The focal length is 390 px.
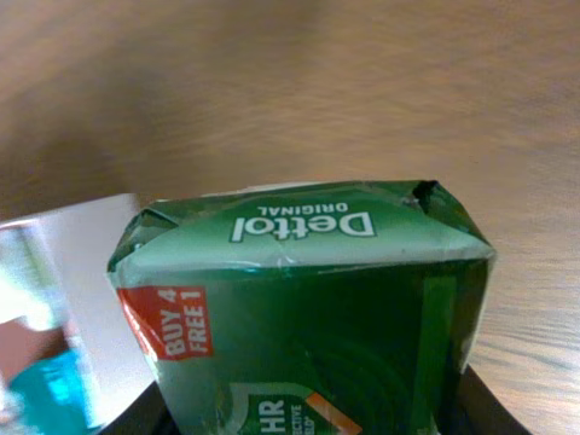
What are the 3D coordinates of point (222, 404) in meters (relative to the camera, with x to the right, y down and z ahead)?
(-0.011, 0.030, 0.062)

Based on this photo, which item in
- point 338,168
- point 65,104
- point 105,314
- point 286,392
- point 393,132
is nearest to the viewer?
point 286,392

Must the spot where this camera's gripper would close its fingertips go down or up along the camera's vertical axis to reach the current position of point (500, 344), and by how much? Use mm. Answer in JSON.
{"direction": "down", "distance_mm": 44}

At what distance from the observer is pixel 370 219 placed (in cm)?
6.2

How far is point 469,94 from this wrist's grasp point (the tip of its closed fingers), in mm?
182

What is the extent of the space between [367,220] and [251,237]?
0.060 feet

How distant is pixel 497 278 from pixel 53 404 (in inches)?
13.03

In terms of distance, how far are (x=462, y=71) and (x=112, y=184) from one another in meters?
0.30

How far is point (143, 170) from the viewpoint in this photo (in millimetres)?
341

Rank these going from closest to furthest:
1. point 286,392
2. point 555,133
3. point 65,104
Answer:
point 286,392, point 555,133, point 65,104

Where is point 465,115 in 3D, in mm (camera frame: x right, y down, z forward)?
(97, -56, 215)

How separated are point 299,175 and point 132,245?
0.709 feet

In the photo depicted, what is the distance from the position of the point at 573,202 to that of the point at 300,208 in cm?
20.0

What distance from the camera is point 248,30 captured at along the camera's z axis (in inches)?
10.28

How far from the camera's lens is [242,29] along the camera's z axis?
0.26 meters

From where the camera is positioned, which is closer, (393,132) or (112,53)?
(393,132)

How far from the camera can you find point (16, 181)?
440 millimetres

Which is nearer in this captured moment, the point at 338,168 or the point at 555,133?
the point at 555,133

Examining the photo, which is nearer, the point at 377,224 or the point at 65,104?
the point at 377,224

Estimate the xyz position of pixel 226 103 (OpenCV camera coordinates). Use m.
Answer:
(-0.046, -0.083, 0.284)

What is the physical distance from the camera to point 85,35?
333 millimetres

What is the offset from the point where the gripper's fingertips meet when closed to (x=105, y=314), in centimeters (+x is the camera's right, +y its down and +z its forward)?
(-14.9, 4.4, 22.2)

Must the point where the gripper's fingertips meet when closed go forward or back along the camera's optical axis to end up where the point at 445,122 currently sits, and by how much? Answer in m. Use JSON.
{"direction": "forward", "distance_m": 0.126}

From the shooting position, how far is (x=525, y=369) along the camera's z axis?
0.777 feet

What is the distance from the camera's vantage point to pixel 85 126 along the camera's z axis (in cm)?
36.1

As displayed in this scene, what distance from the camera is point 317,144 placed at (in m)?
0.26

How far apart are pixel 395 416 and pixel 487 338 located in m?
0.21
